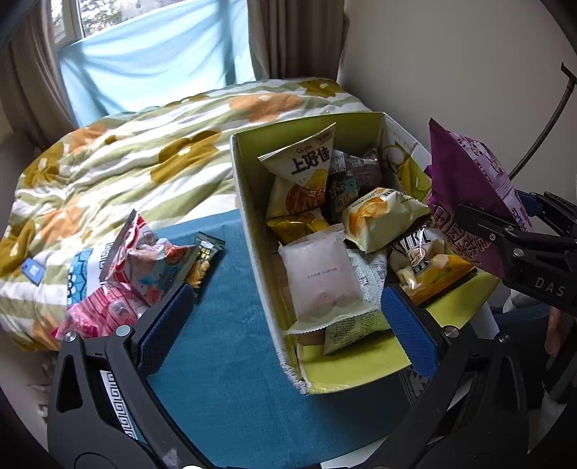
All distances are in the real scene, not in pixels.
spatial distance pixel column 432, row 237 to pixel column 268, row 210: 22 centimeters
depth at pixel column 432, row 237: 23 centimeters
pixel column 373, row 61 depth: 86 centimeters
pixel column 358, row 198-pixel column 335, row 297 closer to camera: pixel column 335, row 297
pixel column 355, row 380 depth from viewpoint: 13 centimeters
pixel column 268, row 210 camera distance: 31 centimeters
